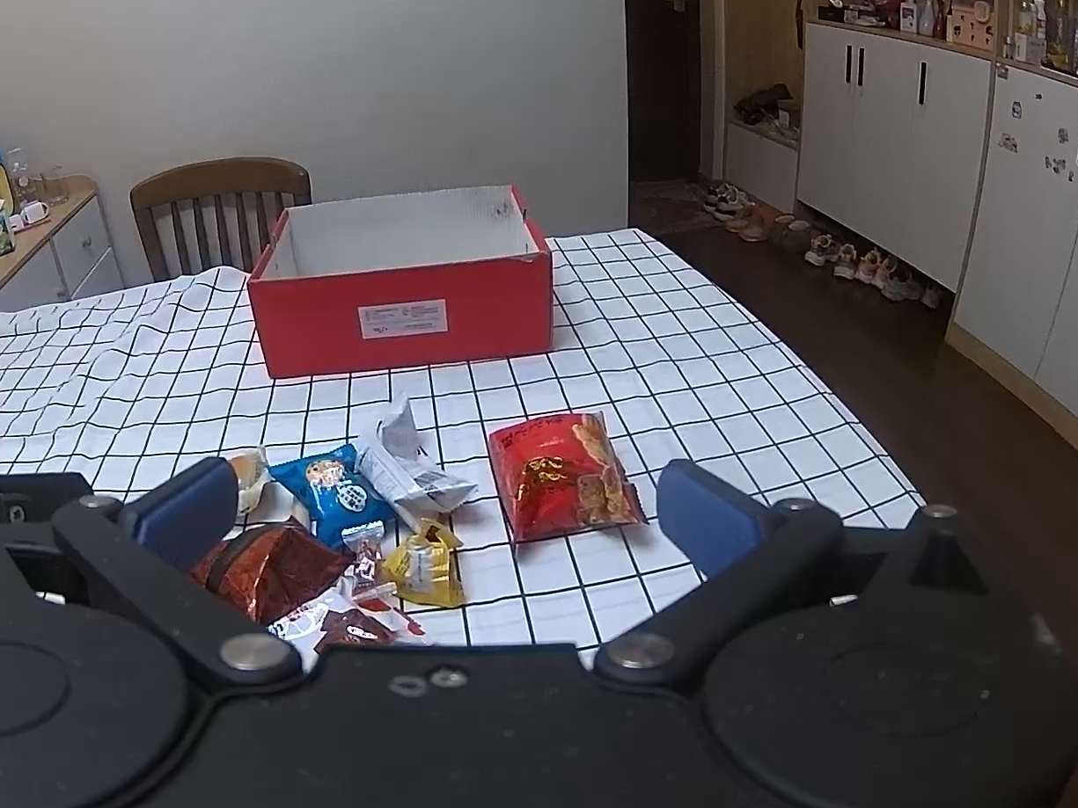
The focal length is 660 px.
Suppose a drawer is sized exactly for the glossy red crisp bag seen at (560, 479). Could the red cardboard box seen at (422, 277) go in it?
no

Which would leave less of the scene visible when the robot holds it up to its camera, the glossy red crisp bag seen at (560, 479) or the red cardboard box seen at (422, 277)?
the red cardboard box

